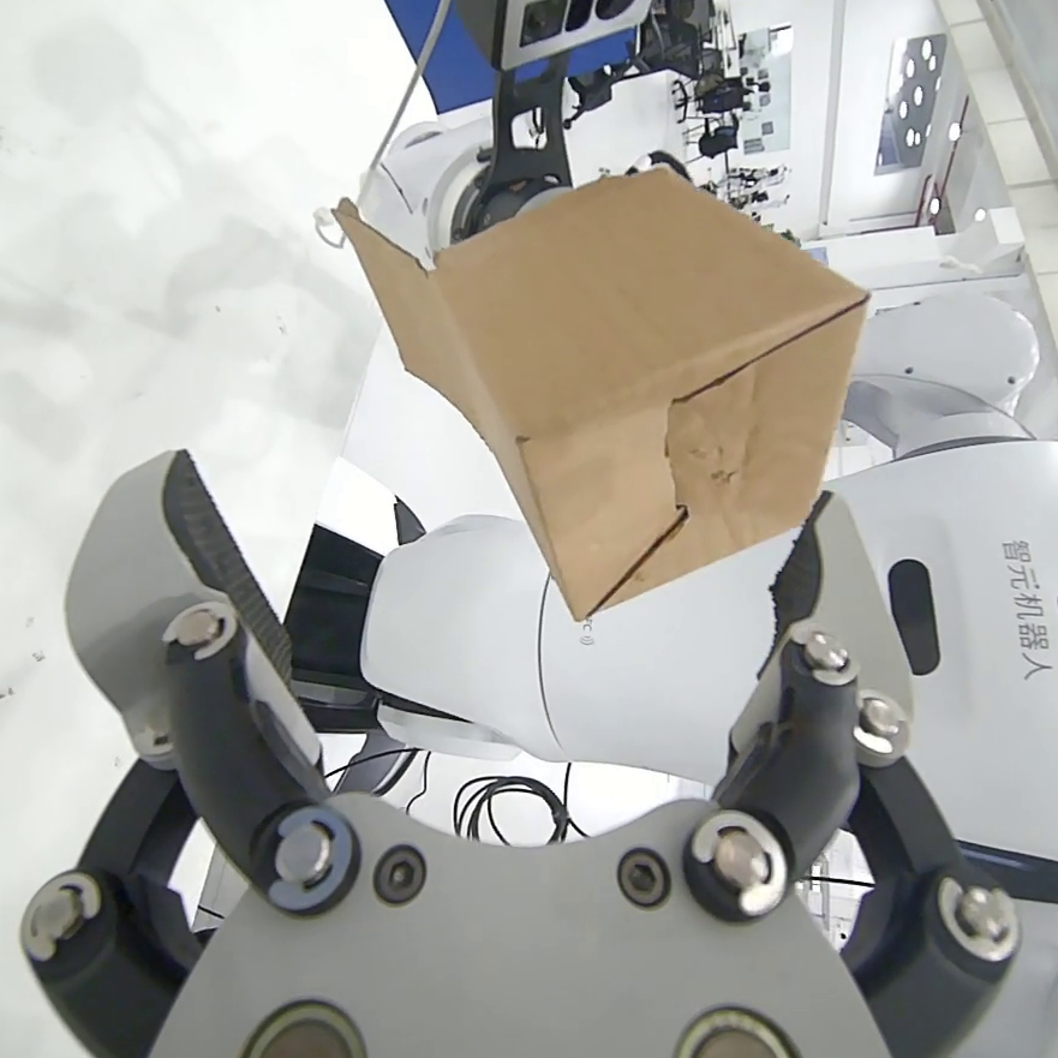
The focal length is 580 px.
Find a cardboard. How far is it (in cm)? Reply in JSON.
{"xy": [650, 362], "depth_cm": 11.8}
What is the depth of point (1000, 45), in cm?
475.8
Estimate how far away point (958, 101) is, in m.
5.35
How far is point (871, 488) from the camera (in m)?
0.41
